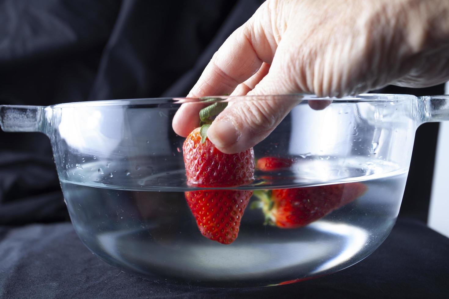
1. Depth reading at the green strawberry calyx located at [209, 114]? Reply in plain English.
It's about 30.9 centimeters away.
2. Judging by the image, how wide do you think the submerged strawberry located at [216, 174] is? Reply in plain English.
It measures about 3.7 centimeters.
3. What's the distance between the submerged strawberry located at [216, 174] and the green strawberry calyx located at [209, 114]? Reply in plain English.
I'd say 3.6 centimeters.
